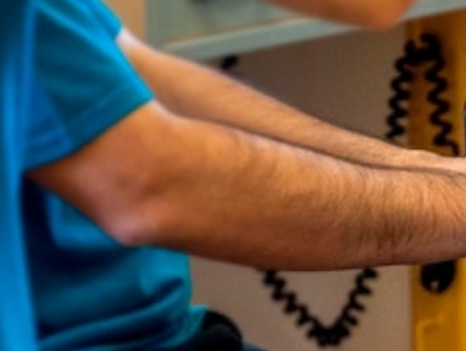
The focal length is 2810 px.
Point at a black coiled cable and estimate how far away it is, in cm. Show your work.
Pixel: (391, 134)
Endpoints: (315, 342), (439, 42)
Apparent span = √((439 − 315)² + (342 − 42)²) = 325 px
Actual span ≈ 49.0 cm
Depth = focal length × actual span / apparent span = 2810 × 49.0 / 325 = 423.7 cm
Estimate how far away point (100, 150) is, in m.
2.456
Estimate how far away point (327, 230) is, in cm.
269.0
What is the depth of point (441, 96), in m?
4.224
